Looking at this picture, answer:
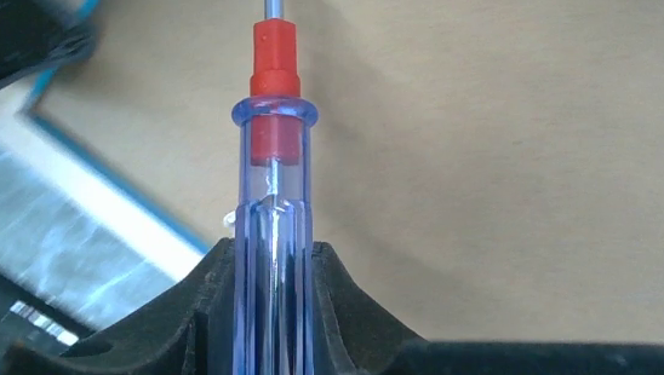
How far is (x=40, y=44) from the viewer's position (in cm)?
16.4

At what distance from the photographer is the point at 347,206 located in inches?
8.14

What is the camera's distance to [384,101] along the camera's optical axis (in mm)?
198

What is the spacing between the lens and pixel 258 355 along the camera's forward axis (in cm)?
12.0

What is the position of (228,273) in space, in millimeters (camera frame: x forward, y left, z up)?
(113, 23, -19)

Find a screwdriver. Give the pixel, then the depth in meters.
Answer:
(272, 298), 0.125 meters

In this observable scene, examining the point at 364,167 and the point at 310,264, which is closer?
the point at 310,264

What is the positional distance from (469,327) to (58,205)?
0.175m

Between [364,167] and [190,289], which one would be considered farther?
[364,167]

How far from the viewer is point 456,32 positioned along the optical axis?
0.192 m

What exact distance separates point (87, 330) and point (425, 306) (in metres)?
0.145

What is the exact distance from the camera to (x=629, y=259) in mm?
209

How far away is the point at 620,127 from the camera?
19.9cm

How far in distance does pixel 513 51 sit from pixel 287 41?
0.297ft

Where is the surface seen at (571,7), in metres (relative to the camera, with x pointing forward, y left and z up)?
(0.190, -0.084, 0.063)

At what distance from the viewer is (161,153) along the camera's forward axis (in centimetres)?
20.4

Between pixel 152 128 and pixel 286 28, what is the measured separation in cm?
8.2

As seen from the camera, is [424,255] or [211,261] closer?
[211,261]
